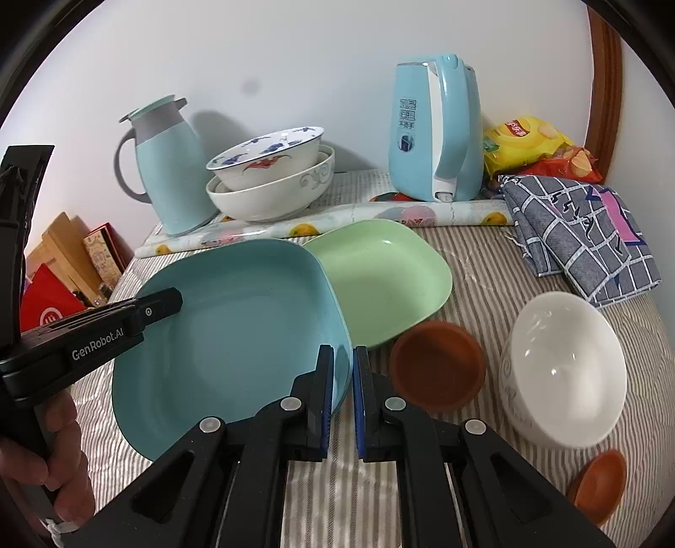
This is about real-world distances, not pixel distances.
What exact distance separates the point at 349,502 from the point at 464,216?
0.320 meters

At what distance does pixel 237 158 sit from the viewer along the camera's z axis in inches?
14.80

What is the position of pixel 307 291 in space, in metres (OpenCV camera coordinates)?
(-0.021, 0.003, 0.155)

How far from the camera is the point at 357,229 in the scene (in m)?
0.288

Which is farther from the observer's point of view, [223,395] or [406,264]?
[406,264]

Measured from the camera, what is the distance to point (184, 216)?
0.370m

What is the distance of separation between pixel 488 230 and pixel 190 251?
1.426ft

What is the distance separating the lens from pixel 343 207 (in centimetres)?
33.6

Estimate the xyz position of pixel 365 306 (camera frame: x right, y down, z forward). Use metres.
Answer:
(0.023, 0.018, 0.248)

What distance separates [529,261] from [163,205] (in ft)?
1.781

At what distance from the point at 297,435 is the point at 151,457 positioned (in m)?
0.109

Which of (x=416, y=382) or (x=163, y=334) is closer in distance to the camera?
(x=163, y=334)

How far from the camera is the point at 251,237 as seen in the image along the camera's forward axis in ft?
1.072

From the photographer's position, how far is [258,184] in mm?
296

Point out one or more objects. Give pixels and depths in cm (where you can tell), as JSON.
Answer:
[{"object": "brown saucer", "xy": [438, 372], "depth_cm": 18.8}, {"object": "blue kettle", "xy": [434, 130], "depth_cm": 25.8}, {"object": "green plate", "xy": [387, 277], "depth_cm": 26.7}, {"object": "blue plate", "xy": [236, 329], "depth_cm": 15.7}, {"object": "checked cloth", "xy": [577, 245]}, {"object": "white bowl", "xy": [561, 375]}]

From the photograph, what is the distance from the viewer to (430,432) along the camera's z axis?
0.200 ft

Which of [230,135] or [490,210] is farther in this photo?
[230,135]

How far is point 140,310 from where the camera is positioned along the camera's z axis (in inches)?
4.73
